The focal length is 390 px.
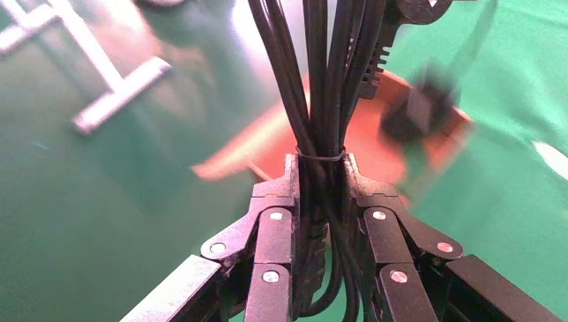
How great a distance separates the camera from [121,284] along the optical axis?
0.482 m

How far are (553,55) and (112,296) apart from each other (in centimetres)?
68.7

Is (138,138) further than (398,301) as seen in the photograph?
Yes

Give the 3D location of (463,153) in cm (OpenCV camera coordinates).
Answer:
(23.4, -0.9, 49.1)

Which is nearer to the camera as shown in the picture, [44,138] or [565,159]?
[565,159]

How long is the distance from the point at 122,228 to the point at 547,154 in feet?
1.840

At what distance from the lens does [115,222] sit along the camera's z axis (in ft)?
1.726

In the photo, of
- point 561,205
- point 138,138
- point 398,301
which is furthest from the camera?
point 138,138

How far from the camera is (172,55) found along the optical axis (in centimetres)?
67.1

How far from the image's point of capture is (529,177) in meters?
0.461

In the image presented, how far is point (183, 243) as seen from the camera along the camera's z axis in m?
0.495

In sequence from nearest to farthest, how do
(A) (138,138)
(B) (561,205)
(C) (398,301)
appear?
(C) (398,301) → (B) (561,205) → (A) (138,138)

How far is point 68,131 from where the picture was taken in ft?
2.043

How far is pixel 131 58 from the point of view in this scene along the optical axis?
68.3 cm

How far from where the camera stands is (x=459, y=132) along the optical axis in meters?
0.506

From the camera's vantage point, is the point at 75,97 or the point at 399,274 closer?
the point at 399,274

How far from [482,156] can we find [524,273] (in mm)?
150

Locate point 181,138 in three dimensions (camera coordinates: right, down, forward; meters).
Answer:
(-0.153, -0.034, 0.578)

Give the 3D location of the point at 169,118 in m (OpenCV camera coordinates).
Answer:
(-0.176, -0.066, 0.602)

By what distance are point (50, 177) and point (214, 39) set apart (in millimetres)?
342

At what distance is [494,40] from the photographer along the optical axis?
573mm

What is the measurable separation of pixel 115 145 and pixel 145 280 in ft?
0.736

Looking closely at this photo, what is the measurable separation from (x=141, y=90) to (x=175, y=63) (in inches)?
2.82
